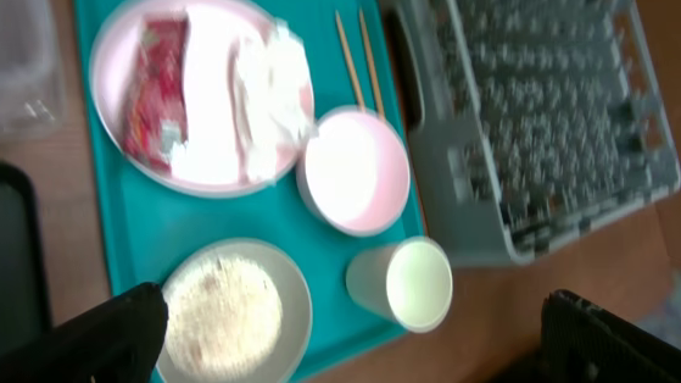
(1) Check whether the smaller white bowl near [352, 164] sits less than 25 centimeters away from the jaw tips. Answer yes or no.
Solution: no
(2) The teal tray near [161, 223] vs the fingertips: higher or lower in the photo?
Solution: higher
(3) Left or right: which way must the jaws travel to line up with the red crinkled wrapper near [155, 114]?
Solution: left
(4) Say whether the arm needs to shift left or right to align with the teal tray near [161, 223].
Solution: left
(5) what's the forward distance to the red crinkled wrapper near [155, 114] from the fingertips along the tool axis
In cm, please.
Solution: 22.8
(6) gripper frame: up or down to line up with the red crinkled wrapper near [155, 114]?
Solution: down
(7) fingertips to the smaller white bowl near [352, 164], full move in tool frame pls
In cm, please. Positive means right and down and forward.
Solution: [-0.3, 11.2, 30.6]
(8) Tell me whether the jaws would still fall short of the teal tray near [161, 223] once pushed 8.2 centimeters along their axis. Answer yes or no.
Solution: yes
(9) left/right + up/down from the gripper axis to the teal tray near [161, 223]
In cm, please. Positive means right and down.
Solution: [-15.7, 11.2]
